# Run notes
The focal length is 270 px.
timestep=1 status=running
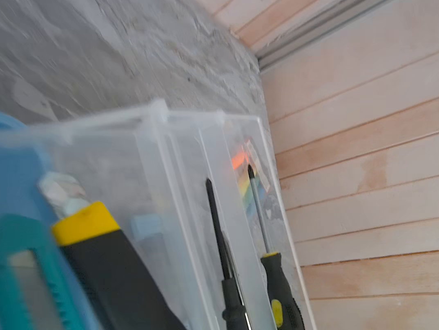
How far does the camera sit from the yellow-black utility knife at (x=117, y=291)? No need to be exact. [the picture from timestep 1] 15 centimetres or so.
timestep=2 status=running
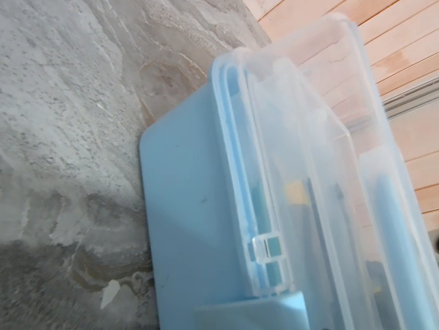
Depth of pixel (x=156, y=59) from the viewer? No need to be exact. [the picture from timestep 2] About 22 centimetres from the camera.
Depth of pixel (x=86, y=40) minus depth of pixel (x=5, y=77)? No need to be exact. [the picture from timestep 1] Pixel (x=86, y=40) is 6 centimetres farther back.
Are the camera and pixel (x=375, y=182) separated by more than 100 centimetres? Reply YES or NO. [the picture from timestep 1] NO
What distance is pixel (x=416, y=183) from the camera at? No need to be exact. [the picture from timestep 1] Pixel (x=416, y=183) sits about 46 centimetres away.
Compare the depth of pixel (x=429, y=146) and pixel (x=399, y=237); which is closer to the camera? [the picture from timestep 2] Pixel (x=399, y=237) is closer to the camera.
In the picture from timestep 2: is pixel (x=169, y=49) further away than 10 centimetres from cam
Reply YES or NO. YES
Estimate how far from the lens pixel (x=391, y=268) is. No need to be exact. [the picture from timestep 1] I'd say 47 centimetres.
